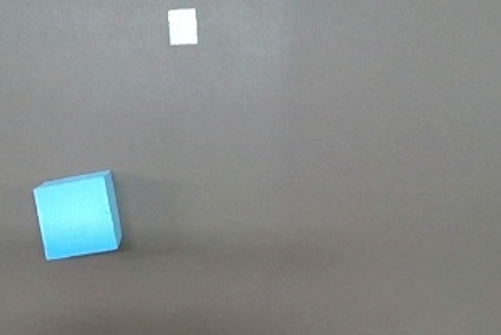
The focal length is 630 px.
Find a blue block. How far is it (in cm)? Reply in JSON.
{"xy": [76, 207], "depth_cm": 52.6}
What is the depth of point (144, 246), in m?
0.58
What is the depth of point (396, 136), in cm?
56.2
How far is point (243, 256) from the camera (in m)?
0.58
